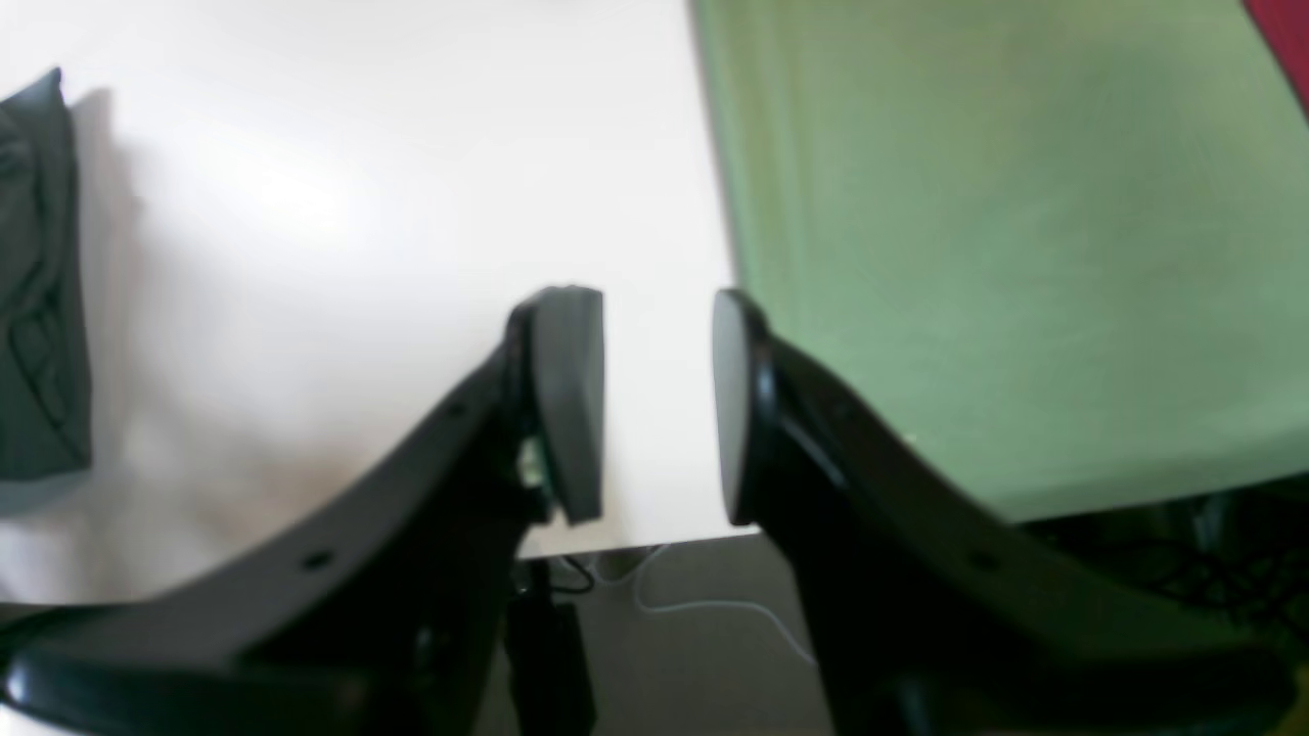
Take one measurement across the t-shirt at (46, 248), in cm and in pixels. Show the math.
Physical size ≈ 20.7 cm
Edges: (46, 74), (46, 501)
Size in the image = 501 - 74 = 427 px
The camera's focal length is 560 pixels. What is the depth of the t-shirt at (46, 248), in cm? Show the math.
Distance from the camera = focal length * physical size / size in the image = 560 * 20.7 / 427 = 27.1 cm
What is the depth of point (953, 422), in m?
0.194
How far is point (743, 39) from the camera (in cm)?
21.7
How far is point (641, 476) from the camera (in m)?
0.210
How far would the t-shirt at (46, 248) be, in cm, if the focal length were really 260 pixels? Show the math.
Distance from the camera = focal length * physical size / size in the image = 260 * 20.7 / 427 = 12.6 cm
